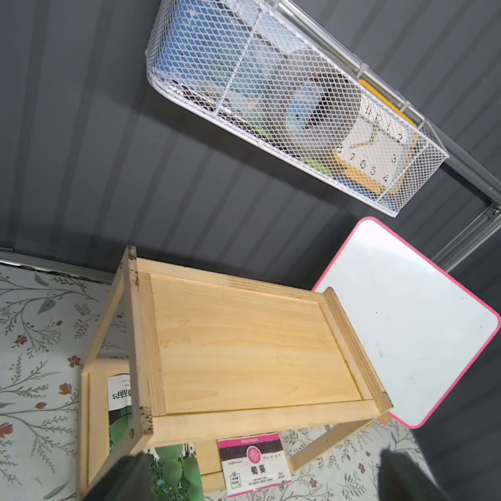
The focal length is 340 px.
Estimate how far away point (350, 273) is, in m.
0.637
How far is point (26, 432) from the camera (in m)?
0.392
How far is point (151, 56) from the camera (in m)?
0.334
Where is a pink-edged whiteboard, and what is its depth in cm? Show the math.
Pixel: (424, 327)
Endpoints: (326, 269), (460, 376)
Apparent size = sqrt((460 - 326)^2 + (376 - 269)^2) = 171 px
Actual size: about 34.2 cm
Depth = focal length * actual size / apparent size = 340 * 34.2 / 171 = 68.0 cm
